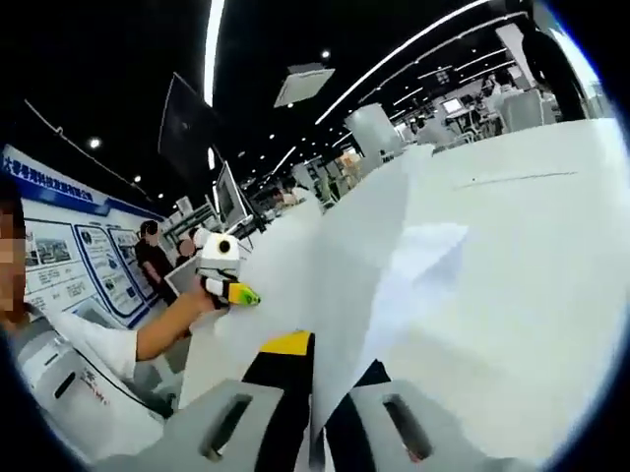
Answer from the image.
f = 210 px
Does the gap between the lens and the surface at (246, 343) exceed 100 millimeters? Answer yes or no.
yes
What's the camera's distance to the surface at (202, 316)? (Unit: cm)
roughly 42.9 centimeters
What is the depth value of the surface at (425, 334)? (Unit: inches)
roughly 4.8 inches
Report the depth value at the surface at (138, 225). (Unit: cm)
roughly 282.0 centimeters
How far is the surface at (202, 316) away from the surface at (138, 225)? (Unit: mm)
roughly 3889 millimeters
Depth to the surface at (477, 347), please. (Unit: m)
roughly 0.085 meters
